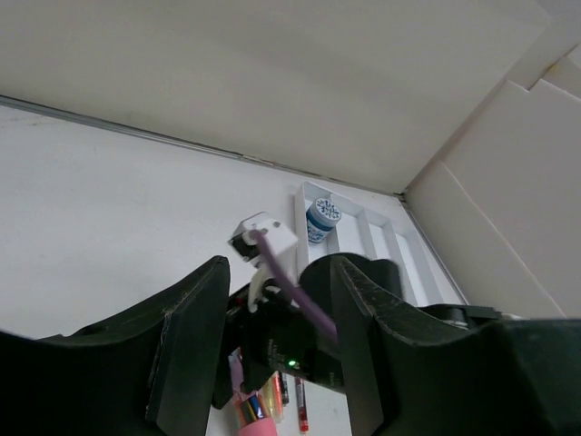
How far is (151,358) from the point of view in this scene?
6.8 cm

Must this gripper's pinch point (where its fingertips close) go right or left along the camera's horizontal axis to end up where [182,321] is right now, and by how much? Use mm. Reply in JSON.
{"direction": "left", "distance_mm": 21}

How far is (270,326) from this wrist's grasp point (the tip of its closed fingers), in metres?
0.16

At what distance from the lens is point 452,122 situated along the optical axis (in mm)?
939

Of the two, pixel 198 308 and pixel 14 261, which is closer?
pixel 198 308

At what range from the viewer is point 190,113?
2.358 ft

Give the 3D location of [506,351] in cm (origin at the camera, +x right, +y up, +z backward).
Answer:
(2.0, -1.2, -3.3)

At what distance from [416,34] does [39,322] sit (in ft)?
2.64

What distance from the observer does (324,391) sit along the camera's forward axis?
511mm

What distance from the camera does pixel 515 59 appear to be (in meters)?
0.84

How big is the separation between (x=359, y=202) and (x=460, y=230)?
0.28 meters

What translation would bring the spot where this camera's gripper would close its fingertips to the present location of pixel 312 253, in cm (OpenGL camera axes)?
(4.5, -4.4, -54.8)

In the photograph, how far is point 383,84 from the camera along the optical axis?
792mm

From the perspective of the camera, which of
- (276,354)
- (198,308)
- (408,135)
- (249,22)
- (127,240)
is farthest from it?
(408,135)

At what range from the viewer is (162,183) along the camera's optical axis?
0.63 metres

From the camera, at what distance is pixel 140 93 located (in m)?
0.66

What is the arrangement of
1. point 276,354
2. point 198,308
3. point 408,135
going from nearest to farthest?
point 198,308 < point 276,354 < point 408,135

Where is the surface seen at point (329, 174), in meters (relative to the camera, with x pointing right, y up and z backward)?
(0.098, 0.131, -0.961)

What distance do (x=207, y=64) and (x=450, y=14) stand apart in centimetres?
49.8

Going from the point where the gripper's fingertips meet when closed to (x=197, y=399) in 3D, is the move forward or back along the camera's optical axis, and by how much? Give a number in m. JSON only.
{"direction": "back", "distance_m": 0.050}

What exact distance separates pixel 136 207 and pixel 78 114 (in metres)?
0.24

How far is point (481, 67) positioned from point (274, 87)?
0.50m

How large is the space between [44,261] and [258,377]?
32.2 cm

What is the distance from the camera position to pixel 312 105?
784 millimetres

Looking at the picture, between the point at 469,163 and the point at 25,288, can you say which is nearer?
the point at 25,288

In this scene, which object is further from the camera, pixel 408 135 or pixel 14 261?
pixel 408 135

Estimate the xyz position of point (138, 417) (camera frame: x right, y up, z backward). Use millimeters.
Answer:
(-30, -38, -68)
